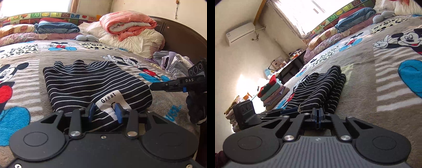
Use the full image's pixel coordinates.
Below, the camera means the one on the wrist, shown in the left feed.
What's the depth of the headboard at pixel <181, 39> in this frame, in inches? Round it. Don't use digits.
twenty-nine inches
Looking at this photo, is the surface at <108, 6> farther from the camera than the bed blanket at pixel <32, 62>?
yes
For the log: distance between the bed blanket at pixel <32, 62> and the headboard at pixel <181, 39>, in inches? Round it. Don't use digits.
fifty-two inches
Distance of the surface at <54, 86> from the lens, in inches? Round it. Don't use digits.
six inches
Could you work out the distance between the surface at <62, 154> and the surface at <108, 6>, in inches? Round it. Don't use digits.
eighty-eight inches
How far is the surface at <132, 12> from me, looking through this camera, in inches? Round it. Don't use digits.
thirty-three inches
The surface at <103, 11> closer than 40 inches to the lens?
no
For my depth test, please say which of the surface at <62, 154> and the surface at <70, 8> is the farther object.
the surface at <70, 8>
